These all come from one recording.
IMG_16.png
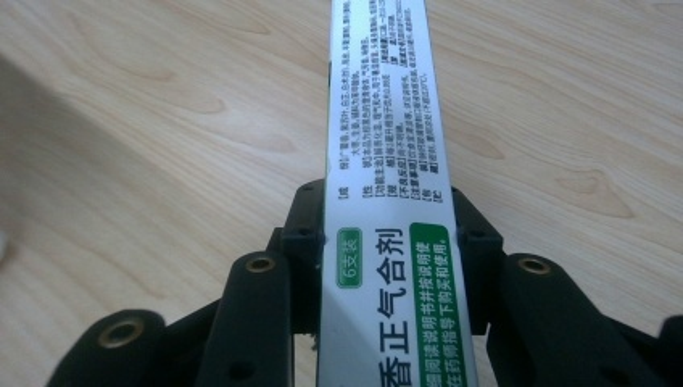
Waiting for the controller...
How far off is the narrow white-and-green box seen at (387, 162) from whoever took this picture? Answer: ~6.4 cm
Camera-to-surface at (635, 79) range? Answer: ~21.1 cm
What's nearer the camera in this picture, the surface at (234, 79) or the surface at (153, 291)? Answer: the surface at (153, 291)
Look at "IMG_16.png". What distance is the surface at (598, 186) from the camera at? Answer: ~18.0 cm
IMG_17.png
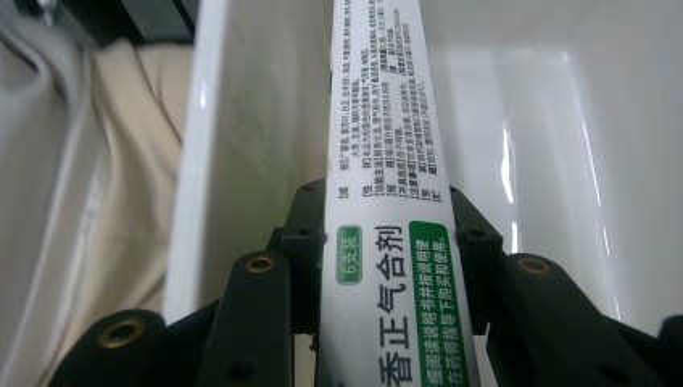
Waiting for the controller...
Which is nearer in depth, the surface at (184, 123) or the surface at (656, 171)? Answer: the surface at (656, 171)
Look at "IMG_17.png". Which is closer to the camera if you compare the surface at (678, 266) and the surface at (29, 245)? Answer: the surface at (678, 266)
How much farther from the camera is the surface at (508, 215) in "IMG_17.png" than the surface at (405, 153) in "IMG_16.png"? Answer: 12.8 cm
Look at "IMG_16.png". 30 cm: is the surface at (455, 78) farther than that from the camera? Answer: no
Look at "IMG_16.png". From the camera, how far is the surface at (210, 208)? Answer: ~17.2 cm
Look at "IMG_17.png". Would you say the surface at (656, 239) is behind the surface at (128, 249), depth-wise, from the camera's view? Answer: no
